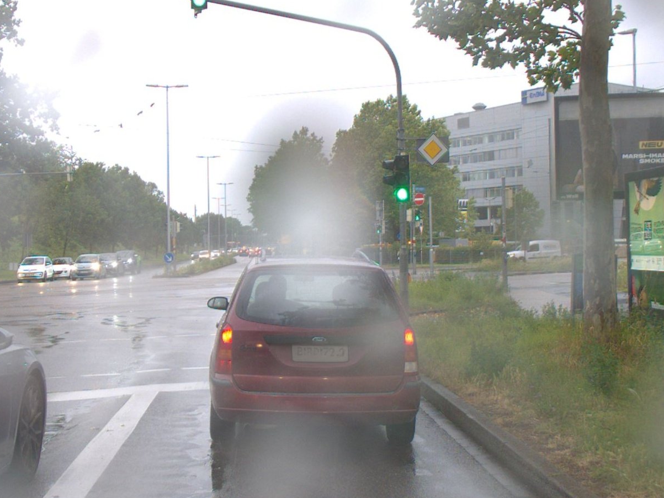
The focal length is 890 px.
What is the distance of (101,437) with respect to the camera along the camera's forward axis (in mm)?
7131

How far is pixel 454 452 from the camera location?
6574 millimetres

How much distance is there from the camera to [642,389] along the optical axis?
7959 millimetres

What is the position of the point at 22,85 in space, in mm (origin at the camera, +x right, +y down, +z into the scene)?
(-21812, -10982, 61809)

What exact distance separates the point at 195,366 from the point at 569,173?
306 centimetres

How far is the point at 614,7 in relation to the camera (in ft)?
21.1

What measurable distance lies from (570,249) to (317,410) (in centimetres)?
217

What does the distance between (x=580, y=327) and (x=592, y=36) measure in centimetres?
434

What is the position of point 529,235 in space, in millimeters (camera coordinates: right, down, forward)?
(1460, -93, 6697)

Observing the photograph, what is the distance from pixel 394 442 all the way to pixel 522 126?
2.43m

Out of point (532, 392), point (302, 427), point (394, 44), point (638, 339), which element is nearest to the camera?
point (302, 427)

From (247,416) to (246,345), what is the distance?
0.48 meters

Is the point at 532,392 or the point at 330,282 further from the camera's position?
the point at 532,392

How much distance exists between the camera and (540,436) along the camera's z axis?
698 centimetres

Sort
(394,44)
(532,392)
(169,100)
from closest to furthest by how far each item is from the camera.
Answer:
(532,392)
(394,44)
(169,100)

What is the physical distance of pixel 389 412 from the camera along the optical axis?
641 centimetres

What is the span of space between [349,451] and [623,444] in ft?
6.37

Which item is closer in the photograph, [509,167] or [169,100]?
[509,167]

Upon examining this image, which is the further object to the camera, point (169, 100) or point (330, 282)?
point (169, 100)

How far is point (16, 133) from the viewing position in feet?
202

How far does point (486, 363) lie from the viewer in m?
9.15

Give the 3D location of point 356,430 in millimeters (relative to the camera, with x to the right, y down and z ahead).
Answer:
(190, 1374, 7072)

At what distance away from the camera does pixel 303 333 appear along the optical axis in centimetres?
643
